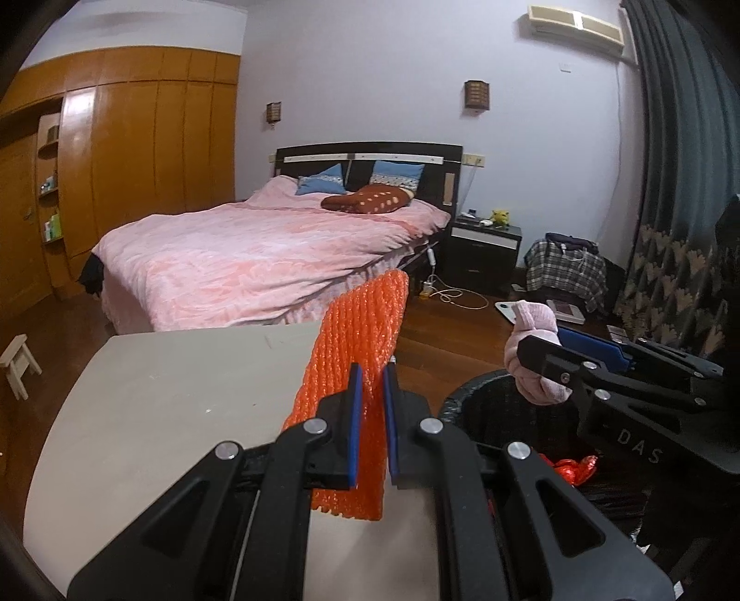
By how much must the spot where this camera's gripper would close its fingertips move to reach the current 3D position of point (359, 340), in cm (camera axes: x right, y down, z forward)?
(-0.6, -1.7, 0.7)

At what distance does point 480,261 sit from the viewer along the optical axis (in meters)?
1.834

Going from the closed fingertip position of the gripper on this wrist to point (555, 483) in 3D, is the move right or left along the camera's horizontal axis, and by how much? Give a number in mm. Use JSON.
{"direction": "right", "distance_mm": 46}

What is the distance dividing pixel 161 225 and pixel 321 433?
1.818m

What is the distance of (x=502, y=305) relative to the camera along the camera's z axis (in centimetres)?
173.6

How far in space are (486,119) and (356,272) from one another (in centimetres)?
172.6

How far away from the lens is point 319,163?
8.153 feet

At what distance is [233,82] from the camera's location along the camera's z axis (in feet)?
8.264

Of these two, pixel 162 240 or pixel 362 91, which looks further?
pixel 362 91

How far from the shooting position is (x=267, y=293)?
0.746 metres

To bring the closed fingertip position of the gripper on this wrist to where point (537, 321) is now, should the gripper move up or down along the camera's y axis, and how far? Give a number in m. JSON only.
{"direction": "up", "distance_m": 0.023}

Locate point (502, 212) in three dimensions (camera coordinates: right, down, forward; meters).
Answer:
(0.968, -0.679, 1.894)

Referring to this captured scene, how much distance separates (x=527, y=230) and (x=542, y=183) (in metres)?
0.397

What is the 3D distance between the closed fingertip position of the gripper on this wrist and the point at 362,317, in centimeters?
3.2

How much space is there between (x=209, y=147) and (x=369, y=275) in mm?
3067

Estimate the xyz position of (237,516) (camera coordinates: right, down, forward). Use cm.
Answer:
(-3.4, 5.4, 5.1)

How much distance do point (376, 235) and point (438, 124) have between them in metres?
1.416

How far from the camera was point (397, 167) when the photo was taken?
2091 mm

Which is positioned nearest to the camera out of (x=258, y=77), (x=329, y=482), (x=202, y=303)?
(x=329, y=482)

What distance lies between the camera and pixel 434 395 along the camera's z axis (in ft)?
3.464

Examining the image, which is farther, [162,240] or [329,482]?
[162,240]

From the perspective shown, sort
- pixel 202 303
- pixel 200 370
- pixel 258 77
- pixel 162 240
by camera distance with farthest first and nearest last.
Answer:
1. pixel 258 77
2. pixel 162 240
3. pixel 202 303
4. pixel 200 370

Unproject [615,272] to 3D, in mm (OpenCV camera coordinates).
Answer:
(1748, -221, 1475)

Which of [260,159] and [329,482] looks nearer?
[329,482]

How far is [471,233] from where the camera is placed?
1793 mm

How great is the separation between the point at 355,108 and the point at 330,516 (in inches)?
110.22

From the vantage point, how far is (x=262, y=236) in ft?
3.431
